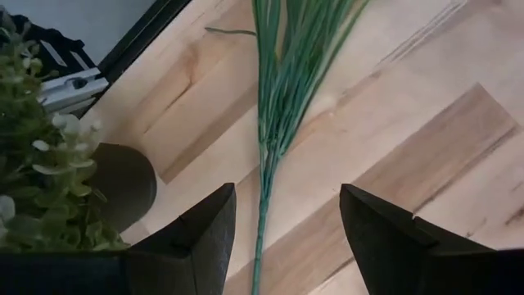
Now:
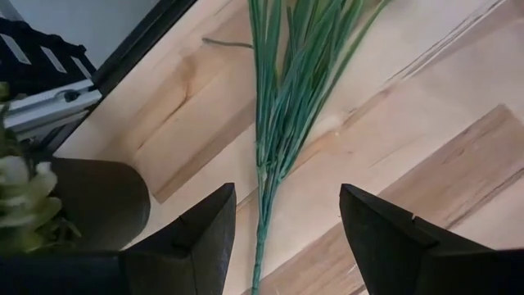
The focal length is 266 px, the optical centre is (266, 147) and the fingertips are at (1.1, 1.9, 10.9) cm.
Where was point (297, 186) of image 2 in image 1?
[296, 161]
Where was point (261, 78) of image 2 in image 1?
[263, 59]
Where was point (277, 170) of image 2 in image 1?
[277, 147]
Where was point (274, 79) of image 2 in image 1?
[274, 61]
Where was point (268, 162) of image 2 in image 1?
[269, 140]
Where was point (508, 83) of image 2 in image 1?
[483, 65]
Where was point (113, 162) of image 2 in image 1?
[120, 146]
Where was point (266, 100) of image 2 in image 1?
[267, 81]
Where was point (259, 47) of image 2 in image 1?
[261, 31]
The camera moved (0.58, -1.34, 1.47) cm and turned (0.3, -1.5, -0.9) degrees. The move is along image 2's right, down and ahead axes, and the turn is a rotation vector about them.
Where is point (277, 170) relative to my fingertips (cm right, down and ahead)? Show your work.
Match in image 1: (277, 147)
Lens distortion: small
Corrected for the turn = (277, 147) rotated by (-0.3, 1.5, 0.9) degrees = (284, 149)
Disparity in y = 149 - 170 = -21 px
Pixels from centre = 149 - 147 = 2 px
Depth = (focal length * move down - pixels from centre * move ahead) / disparity = (266 * (-1.34) - 2 * 1.47) / (-21) = (-356.44 - 2.94) / (-21) = -359.38 / (-21) = 17.1 cm
Right of the camera = (x - centre x) * depth / focal length = (277 - 266) * 17.1 / 266 = 0.7 cm
Down from the camera = (y - centre y) * depth / focal length = (170 - 147) * 17.1 / 266 = 1.5 cm
From the fingertips = (right, down, depth) - fingertips = (0.7, 1.5, 17.1) - (1.1, 1.9, 10.9) = (-0.4, -0.4, 6.2) cm
Between the fingers? no
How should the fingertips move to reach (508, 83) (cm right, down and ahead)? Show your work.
Match in image 1: (483, 65)
Lens distortion: small
Corrected for the turn = (483, 65) rotated by (-0.3, 1.5, 0.9) degrees = (496, 68)
Disparity in y = 68 - 83 = -15 px
Pixels from centre = 68 - 147 = -79 px
Depth = (focal length * move down - pixels from centre * move ahead) / disparity = (266 * (-1.34) - (-79) * 1.47) / (-15) = (-356.44 - (-116.13)) / (-15) = -240.31 / (-15) = 16.0 cm
Right of the camera ≈ 14.7 cm
Down from the camera ≈ -3.9 cm
From the fingertips = (right, down, depth) - fingertips = (14.7, -3.9, 16.0) - (1.1, 1.9, 10.9) = (13.6, -5.8, 5.1) cm
Between the fingers? no
